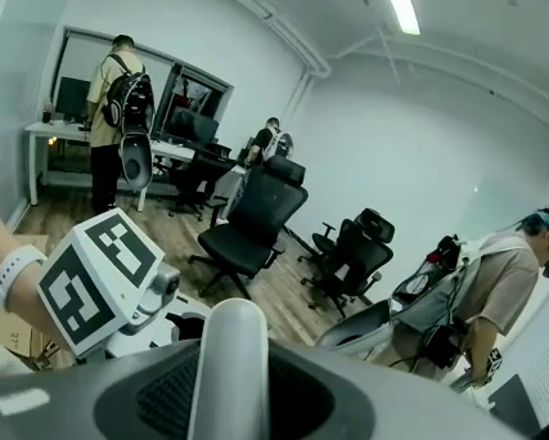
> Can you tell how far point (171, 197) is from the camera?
2.49 meters
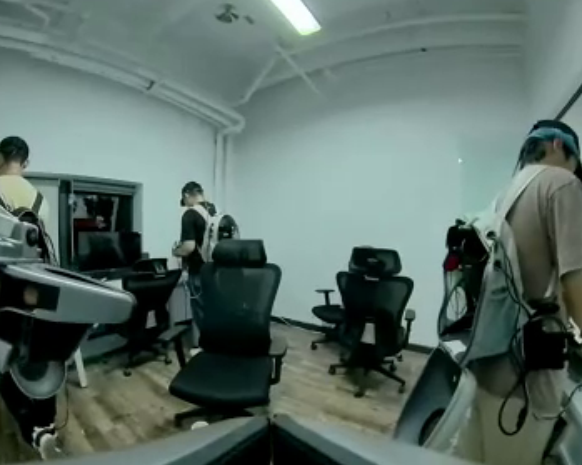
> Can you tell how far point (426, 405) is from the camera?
0.72 meters
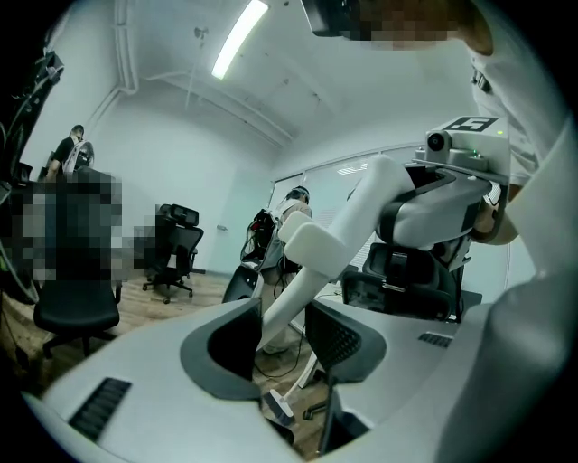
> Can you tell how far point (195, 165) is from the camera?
2.14 meters
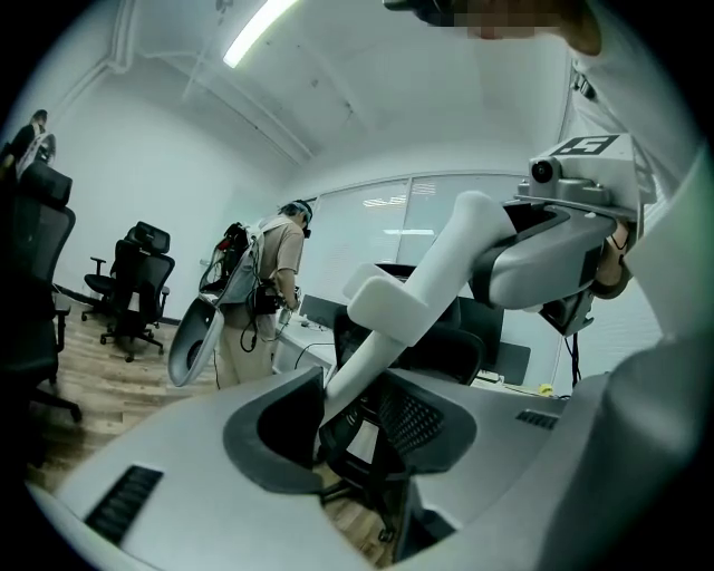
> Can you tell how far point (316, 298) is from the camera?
1.62 meters
